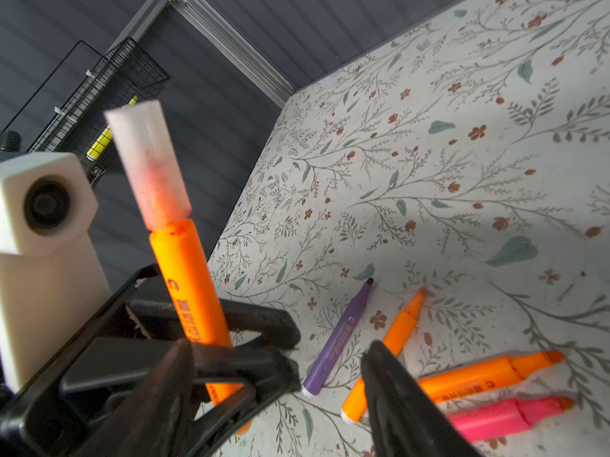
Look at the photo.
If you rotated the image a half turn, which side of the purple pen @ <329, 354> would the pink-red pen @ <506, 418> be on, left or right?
left
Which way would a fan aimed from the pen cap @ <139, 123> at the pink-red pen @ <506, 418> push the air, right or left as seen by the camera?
right
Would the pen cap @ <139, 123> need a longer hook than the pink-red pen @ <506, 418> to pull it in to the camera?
no
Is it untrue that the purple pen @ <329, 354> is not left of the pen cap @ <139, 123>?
no
